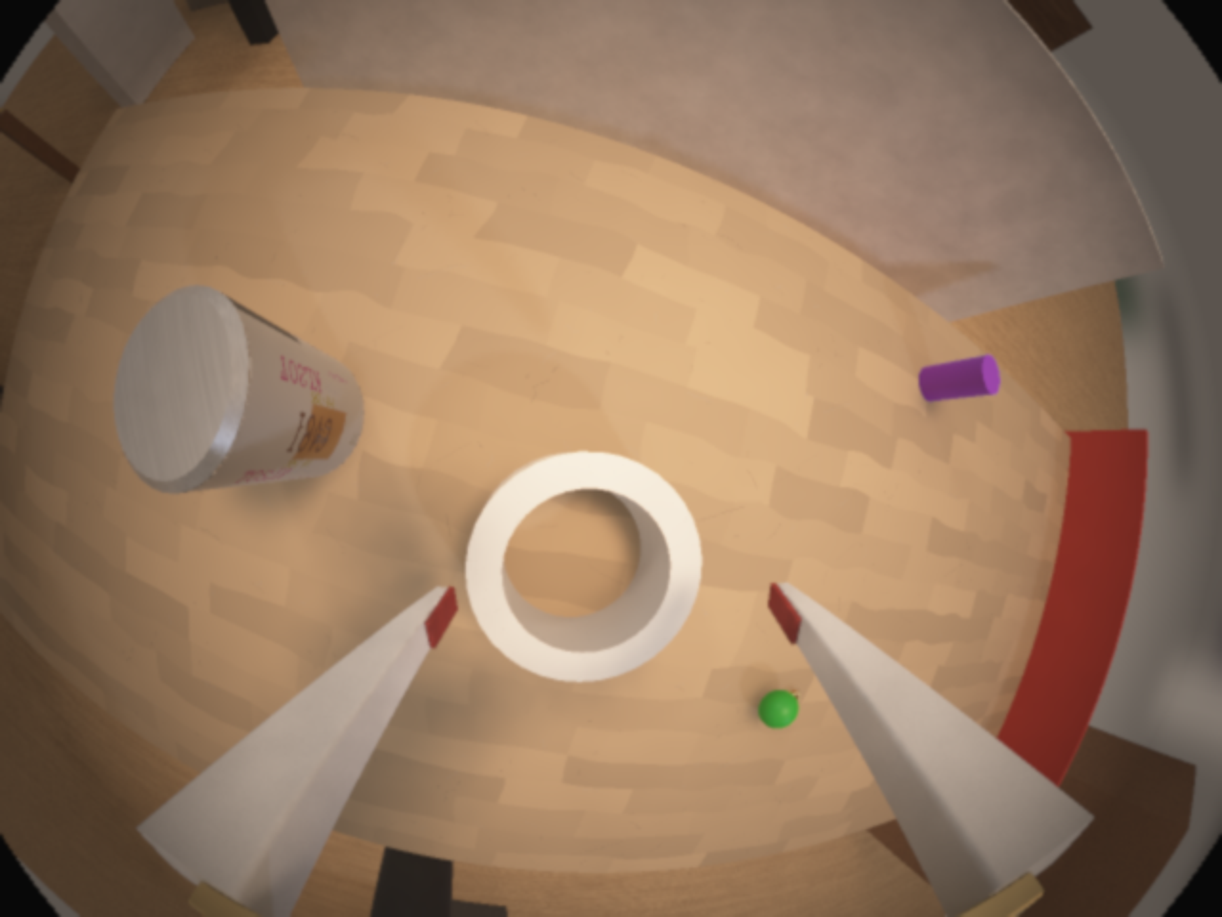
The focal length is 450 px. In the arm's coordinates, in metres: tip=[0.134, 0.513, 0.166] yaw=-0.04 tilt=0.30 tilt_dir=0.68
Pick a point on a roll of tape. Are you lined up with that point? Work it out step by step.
Roll of tape: pixel (611, 625)
Where the gripper would land: (573, 546)
Error right in the picture: about 0.015 m
Error up in the picture: about -0.037 m
Picture right, in the arm's axes = (cos(yaw), sin(yaw)) = (cos(-0.04), sin(-0.04)) = (0.999, -0.040)
Picture up, in the arm's axes = (-sin(yaw), cos(yaw)) = (0.040, 0.999)
Move = error right * picture right + error up * picture up = 0.015 * (0.999, -0.040) + (-0.037) * (0.040, 0.999) = (0.014, -0.038) m
Goal = tip + move = (0.134, 0.513) + (0.014, -0.038) = (0.148, 0.475) m
Distance to move = sqrt(0.014^2 + (-0.038)^2) = 0.040 m
Lined up (within 0.02 m)? 0.040 >= 0.02, so no
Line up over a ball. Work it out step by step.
Ball: pixel (778, 709)
Where the gripper would land: (573, 546)
Error right in the picture: about 0.125 m
Error up in the picture: about -0.116 m
Picture right, in the arm's axes = (cos(yaw), sin(yaw)) = (cos(-0.04), sin(-0.04)) = (0.999, -0.040)
Picture up, in the arm's axes = (-sin(yaw), cos(yaw)) = (0.040, 0.999)
Move = error right * picture right + error up * picture up = 0.125 * (0.999, -0.040) + (-0.116) * (0.040, 0.999) = (0.120, -0.121) m
Goal = tip + move = (0.134, 0.513) + (0.120, -0.121) = (0.254, 0.392) m
Distance to move = sqrt(0.120^2 + (-0.121)^2) = 0.170 m
Lined up to begin with (within 0.02 m)? 0.170 >= 0.02, so no
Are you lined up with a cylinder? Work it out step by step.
Cylinder: pixel (959, 379)
Where the gripper would land: (573, 546)
Error right in the picture: about 0.276 m
Error up in the picture: about 0.103 m
Picture right, in the arm's axes = (cos(yaw), sin(yaw)) = (cos(-0.04), sin(-0.04)) = (0.999, -0.040)
Picture up, in the arm's axes = (-sin(yaw), cos(yaw)) = (0.040, 0.999)
Move = error right * picture right + error up * picture up = 0.276 * (0.999, -0.040) + 0.103 * (0.040, 0.999) = (0.280, 0.092) m
Goal = tip + move = (0.134, 0.513) + (0.280, 0.092) = (0.414, 0.605) m
Distance to move = sqrt(0.280^2 + 0.092^2) = 0.295 m
Lined up (within 0.02 m)? 0.295 >= 0.02, so no
